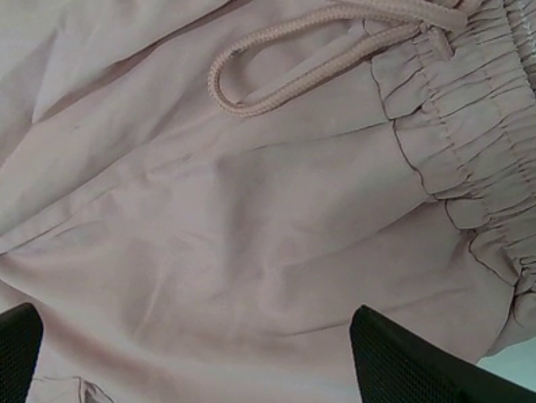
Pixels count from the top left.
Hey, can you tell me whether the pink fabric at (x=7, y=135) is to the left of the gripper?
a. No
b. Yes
b. Yes
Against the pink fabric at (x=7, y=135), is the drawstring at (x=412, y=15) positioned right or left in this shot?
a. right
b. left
a. right
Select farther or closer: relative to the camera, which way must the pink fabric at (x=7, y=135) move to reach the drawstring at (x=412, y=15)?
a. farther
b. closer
b. closer
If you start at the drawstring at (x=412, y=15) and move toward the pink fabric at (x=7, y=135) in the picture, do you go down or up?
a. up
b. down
b. down
